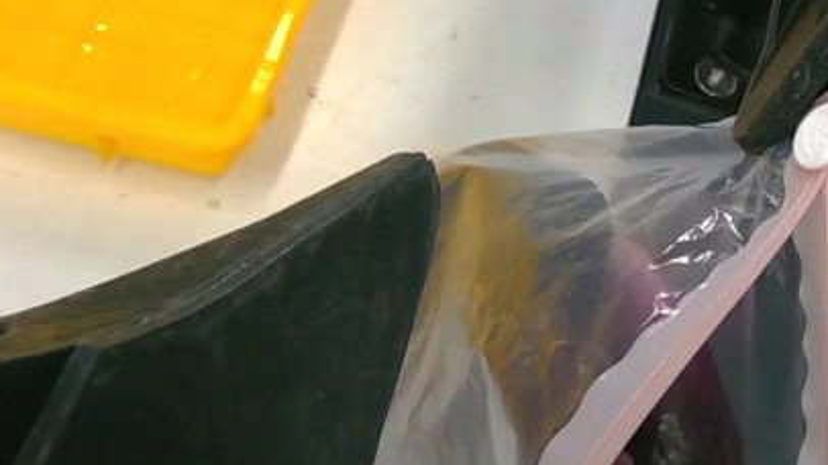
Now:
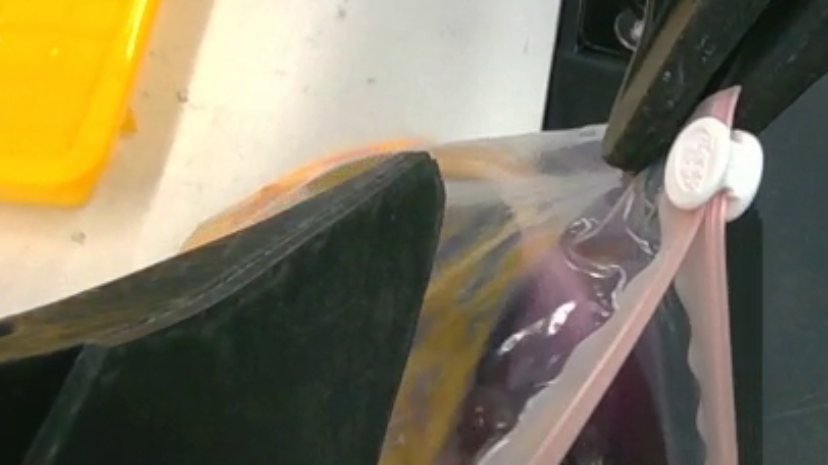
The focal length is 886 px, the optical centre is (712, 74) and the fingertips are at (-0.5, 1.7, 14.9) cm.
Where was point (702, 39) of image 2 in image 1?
[827, 48]
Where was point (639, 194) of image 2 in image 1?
[768, 163]
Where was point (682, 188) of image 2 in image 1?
[809, 153]
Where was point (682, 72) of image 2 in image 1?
[809, 72]
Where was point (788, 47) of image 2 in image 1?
out of view
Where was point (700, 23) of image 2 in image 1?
[826, 35]
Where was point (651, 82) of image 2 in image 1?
[782, 80]
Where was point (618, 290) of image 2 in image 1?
[749, 230]
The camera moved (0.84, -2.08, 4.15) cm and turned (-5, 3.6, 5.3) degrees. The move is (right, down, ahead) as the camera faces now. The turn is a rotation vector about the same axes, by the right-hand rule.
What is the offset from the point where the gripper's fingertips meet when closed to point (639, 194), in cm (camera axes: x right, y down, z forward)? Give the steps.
In image 1: (768, 163)
Lens distortion: small
With the camera's turn undone = (768, 163) rotated by (5, -3.6, -5.3) degrees = (717, 82)
Parallax in y = 82 − 194 = -112 px
Pixels from centre = 82 − 74 = 8 px
Depth = (focal length × move down − pixels from centre × move ahead) / parallax = (886 × (-2.08) − 8 × 4.15) / (-112) = (-1842.88 − 33.2) / (-112) = -1876.08 / (-112) = 16.8 cm
Right of the camera = (x − centre x) × depth / focal length = (639 − 712) × 16.8 / 886 = -1.4 cm
Down from the camera = (y − centre y) × depth / focal length = (194 − 74) × 16.8 / 886 = 2.3 cm
From the fingertips = (right, down, depth) − fingertips = (-1.4, 2.3, 16.8) − (-0.5, 1.7, 14.9) = (-0.9, 0.6, 1.9) cm
Between the fingers? maybe
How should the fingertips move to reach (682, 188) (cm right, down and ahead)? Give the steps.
In image 1: (809, 153)
Lens distortion: small
With the camera's turn undone = (809, 153) rotated by (5, -3.6, -5.3) degrees = (756, 69)
Parallax in y = 69 − 188 = -119 px
Pixels from centre = 69 − 74 = -5 px
Depth = (focal length × move down − pixels from centre × move ahead) / parallax = (886 × (-2.08) − (-5) × 4.15) / (-119) = (-1842.88 − (-20.75)) / (-119) = -1822.13 / (-119) = 15.3 cm
Right of the camera = (x − centre x) × depth / focal length = (682 − 712) × 15.3 / 886 = -0.5 cm
Down from the camera = (y − centre y) × depth / focal length = (188 − 74) × 15.3 / 886 = 2.0 cm
From the fingertips = (right, down, depth) − fingertips = (-0.5, 2.0, 15.3) − (-0.5, 1.7, 14.9) = (0.0, 0.3, 0.4) cm
Between the fingers? yes
